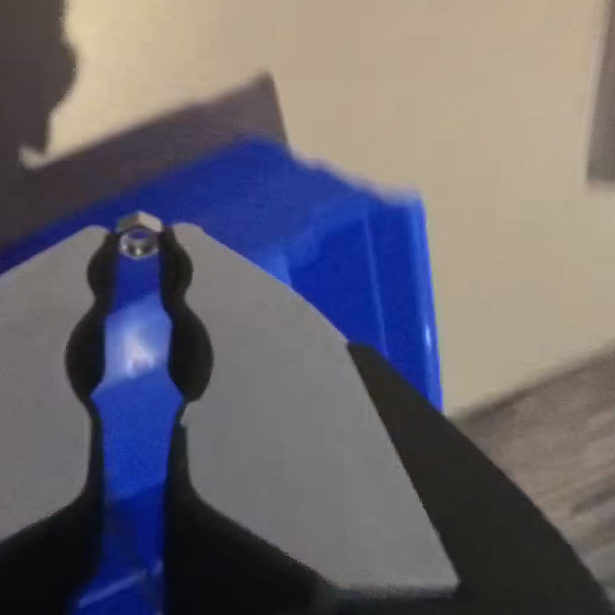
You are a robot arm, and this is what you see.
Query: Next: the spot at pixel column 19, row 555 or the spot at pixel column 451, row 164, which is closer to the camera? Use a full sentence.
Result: Comparing how far the spot at pixel column 19, row 555 and the spot at pixel column 451, row 164 are from the camera, the nearer is the spot at pixel column 19, row 555.
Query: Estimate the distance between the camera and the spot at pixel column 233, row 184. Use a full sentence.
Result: The z-distance from the camera to the spot at pixel column 233, row 184 is 0.244 m.
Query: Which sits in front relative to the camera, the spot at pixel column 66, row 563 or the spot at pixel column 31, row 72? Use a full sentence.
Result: Checking the spot at pixel column 66, row 563 against the spot at pixel column 31, row 72, the one with less depth is the spot at pixel column 66, row 563.
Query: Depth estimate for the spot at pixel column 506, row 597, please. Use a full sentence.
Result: Relative to the camera, the spot at pixel column 506, row 597 sits at a depth of 0.071 m.
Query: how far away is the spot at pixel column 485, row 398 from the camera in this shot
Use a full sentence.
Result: Along the camera's viewing axis, the spot at pixel column 485, row 398 is 0.483 m out.
